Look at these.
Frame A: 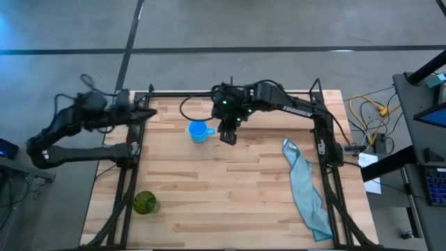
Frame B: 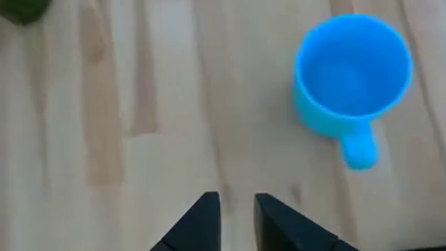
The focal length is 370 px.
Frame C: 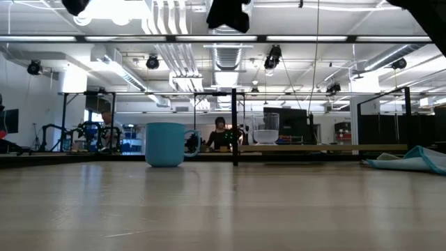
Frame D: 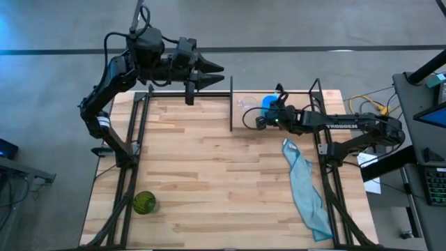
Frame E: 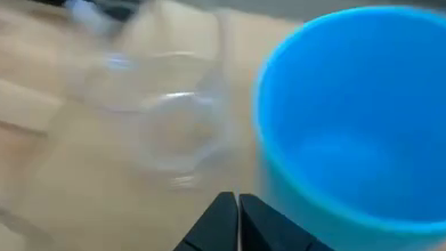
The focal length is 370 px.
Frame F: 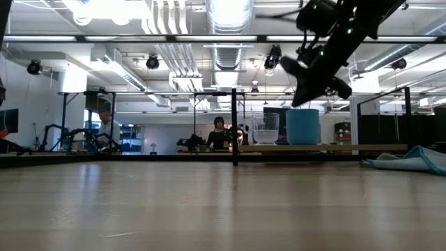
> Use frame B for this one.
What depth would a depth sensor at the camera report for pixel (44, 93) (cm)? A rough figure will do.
43cm.
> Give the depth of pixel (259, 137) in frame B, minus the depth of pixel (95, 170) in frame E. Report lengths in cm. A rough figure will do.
15cm.
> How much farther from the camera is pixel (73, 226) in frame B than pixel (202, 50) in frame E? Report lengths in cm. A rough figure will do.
11cm.
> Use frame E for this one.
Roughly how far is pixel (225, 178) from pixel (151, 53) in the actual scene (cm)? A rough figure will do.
12cm.
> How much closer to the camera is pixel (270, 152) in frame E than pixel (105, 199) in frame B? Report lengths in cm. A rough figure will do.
26cm.
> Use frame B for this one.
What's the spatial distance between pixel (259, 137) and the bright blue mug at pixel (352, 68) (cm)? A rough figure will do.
11cm.
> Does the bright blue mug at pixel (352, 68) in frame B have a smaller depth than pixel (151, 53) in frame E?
No.
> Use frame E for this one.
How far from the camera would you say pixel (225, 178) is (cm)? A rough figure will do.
22cm.
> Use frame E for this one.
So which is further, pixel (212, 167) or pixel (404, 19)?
Pixel (212, 167).
